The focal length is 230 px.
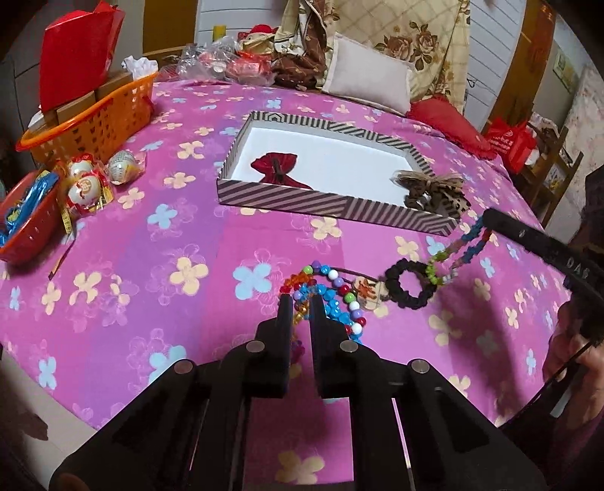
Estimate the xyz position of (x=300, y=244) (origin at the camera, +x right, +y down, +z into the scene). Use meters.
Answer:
(0.002, -0.003, 0.245)

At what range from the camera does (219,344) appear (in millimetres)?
167

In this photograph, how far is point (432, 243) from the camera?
0.285 meters

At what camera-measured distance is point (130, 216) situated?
22.8 cm

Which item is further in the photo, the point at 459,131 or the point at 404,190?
the point at 459,131

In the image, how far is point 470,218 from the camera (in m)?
0.354

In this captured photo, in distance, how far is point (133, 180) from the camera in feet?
0.875

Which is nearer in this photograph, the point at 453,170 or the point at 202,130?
the point at 202,130

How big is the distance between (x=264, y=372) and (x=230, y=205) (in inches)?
8.83

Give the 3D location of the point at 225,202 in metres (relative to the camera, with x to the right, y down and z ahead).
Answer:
(-0.085, -0.052, 0.258)

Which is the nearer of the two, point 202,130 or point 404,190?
point 404,190

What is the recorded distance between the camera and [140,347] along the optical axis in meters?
0.148

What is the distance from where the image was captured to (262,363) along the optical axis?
75mm

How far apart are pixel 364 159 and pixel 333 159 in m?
0.063

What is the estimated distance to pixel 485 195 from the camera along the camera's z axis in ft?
1.462

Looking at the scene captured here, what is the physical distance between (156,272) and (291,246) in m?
0.140

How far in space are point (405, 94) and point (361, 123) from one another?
617 millimetres

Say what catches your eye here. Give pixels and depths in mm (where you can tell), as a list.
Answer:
- multicoloured bead strand (350, 298)
- striped tray (287, 194): 247 mm
- flowered pink bedspread (151, 245): 211 mm
